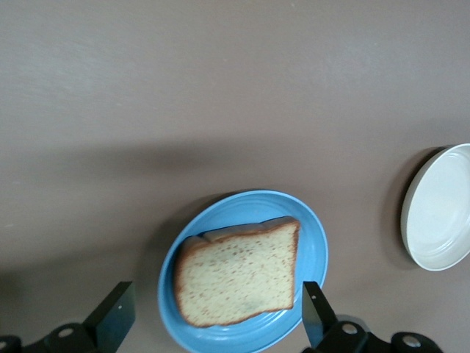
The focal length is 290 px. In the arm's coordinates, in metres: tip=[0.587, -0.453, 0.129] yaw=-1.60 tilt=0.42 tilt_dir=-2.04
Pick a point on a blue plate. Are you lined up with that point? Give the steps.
Blue plate: pixel (257, 334)
Spot straight below the gripper: (176, 209)
Offset right in the image ≈ 0.082 m
Offset up in the image ≈ -0.167 m
Image right, in the arm's axes = (cos(yaw), sin(yaw)) = (cos(-1.60), sin(-1.60)) = (-0.029, -1.000)
Image up, in the arm's axes = (-sin(yaw), cos(yaw)) = (1.000, -0.029)
Move = offset right × image right + offset up × image up = 0.082 × (-0.029, -1.000) + (-0.167) × (1.000, -0.029) = (-0.169, -0.077) m
Target = tip + move = (0.587, -0.453) + (-0.169, -0.077) = (0.418, -0.530) m
Distance to move = √((-0.169)² + (-0.077)²) = 0.186 m
Lined up (within 0.02 m)? 0.186 ≥ 0.02, so no
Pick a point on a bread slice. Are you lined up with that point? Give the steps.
Bread slice: pixel (236, 271)
Spot straight below the gripper: (176, 209)
Offset right in the image ≈ 0.054 m
Offset up in the image ≈ -0.068 m
Image right, in the arm's axes = (cos(yaw), sin(yaw)) = (cos(-1.60), sin(-1.60)) = (-0.029, -1.000)
Image up, in the arm's axes = (-sin(yaw), cos(yaw)) = (1.000, -0.029)
Move = offset right × image right + offset up × image up = 0.054 × (-0.029, -1.000) + (-0.068) × (1.000, -0.029) = (-0.070, -0.052) m
Target = tip + move = (0.587, -0.453) + (-0.070, -0.052) = (0.517, -0.505) m
Distance to move = √((-0.070)² + (-0.052)²) = 0.087 m
Lined up (within 0.02 m)? 0.087 ≥ 0.02, so no
